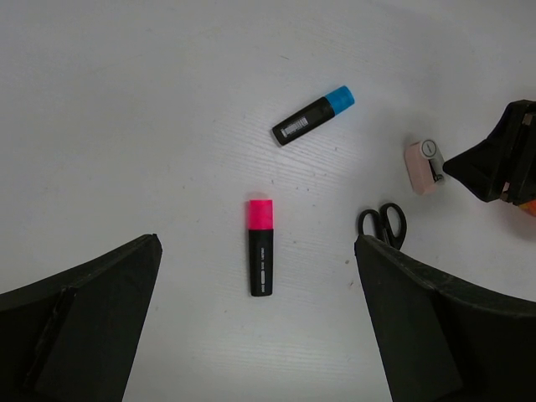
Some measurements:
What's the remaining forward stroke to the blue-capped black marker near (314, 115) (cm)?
23.1
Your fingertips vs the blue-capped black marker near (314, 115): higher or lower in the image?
lower
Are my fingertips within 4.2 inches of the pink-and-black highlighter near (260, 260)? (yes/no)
no
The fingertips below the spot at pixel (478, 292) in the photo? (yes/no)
no
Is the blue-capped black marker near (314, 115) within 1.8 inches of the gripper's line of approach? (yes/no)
no
